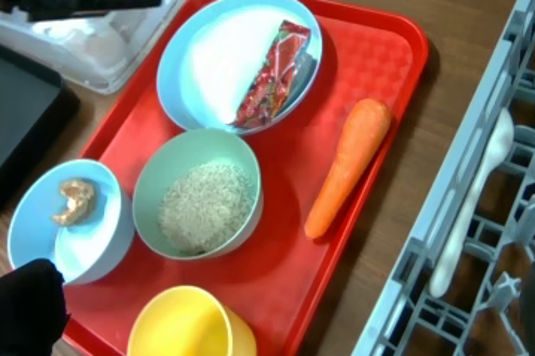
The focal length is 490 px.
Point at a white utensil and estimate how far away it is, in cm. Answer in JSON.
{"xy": [501, 136], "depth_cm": 37.3}
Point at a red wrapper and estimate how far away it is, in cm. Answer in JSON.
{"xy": [267, 96], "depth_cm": 47.3}
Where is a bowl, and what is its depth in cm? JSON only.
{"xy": [84, 248], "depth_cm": 46.1}
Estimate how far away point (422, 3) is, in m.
0.508
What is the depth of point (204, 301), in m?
0.340
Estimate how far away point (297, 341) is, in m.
0.364
